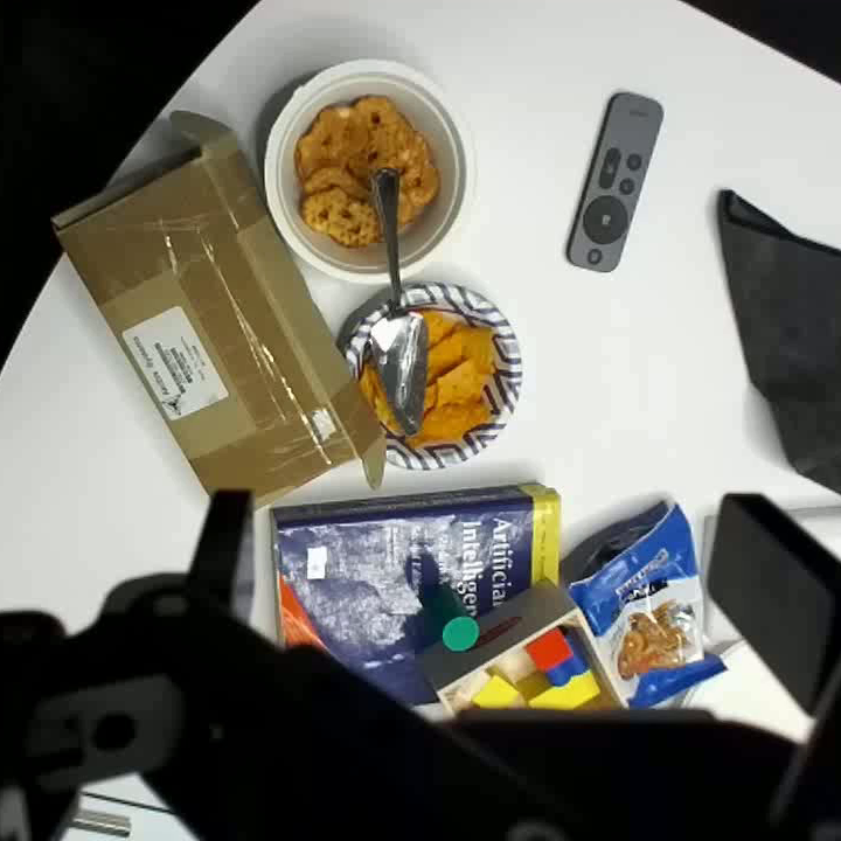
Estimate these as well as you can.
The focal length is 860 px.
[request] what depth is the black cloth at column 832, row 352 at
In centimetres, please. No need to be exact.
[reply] 73 cm
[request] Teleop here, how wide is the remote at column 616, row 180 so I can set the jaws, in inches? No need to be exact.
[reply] 2 in
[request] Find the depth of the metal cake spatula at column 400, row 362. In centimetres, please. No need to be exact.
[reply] 69 cm
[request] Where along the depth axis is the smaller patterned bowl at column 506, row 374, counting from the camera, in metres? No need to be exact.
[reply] 0.70 m
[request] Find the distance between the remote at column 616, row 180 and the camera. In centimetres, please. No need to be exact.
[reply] 69 cm
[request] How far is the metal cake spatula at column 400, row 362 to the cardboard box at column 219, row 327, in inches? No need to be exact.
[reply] 6 in
